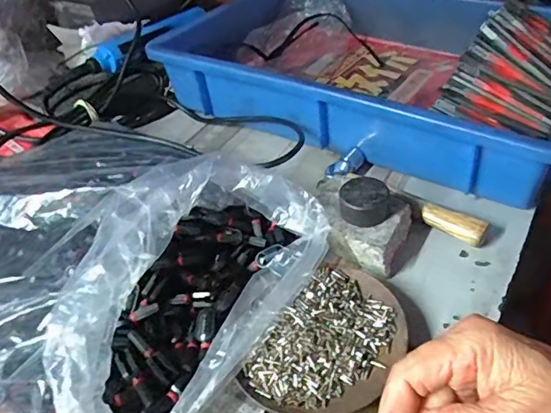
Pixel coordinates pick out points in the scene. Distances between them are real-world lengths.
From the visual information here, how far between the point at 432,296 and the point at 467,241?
6.0 cm

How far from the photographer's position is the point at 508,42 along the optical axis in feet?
1.514

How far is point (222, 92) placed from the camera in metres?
0.520

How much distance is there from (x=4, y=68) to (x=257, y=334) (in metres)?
0.417

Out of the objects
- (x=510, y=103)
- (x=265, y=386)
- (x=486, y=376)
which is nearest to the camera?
(x=486, y=376)

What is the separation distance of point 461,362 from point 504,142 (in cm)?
19.9

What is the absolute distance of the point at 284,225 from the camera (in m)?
0.379

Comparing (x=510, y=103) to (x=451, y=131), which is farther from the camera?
(x=510, y=103)

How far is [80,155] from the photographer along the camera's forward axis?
43.7 centimetres

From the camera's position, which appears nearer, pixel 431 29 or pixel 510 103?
pixel 510 103

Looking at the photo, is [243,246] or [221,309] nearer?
[221,309]

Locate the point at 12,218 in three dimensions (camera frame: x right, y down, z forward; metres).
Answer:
(-0.190, 0.009, 0.379)

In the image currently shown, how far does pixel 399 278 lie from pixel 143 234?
186 mm

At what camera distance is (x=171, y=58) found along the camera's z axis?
52.4 centimetres

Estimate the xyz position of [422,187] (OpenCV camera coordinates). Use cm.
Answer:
(13.7, -1.7, 44.1)

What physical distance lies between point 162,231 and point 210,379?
0.113 meters

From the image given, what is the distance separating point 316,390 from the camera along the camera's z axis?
293 mm

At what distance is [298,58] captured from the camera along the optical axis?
0.630 metres

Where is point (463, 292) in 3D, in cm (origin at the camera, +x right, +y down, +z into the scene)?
(13.9, 6.3, 34.6)

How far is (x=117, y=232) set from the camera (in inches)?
13.79

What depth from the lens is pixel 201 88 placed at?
53.0cm

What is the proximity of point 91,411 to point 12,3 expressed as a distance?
548mm

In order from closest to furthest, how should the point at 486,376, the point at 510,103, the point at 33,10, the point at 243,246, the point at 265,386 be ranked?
the point at 486,376, the point at 265,386, the point at 243,246, the point at 510,103, the point at 33,10
